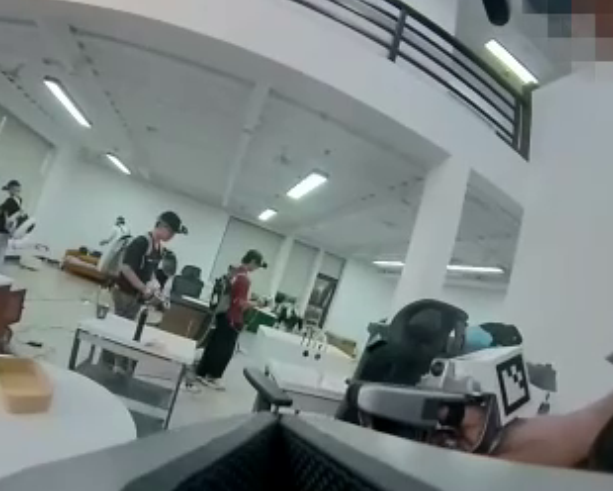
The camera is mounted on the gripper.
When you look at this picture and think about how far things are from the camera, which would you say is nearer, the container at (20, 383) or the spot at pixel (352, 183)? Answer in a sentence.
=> Weighing the container at (20, 383) against the spot at pixel (352, 183) for camera distance, the nearer is the container at (20, 383).
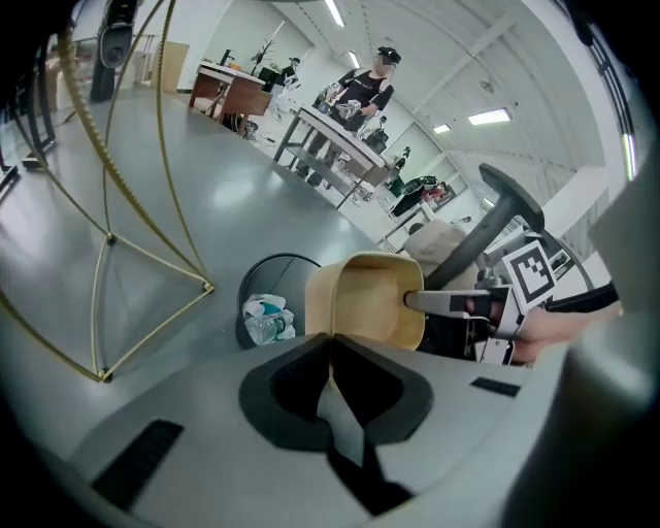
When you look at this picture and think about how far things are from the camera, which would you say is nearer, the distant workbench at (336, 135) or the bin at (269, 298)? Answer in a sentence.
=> Weighing the distant workbench at (336, 135) against the bin at (269, 298) for camera distance, the nearer is the bin.
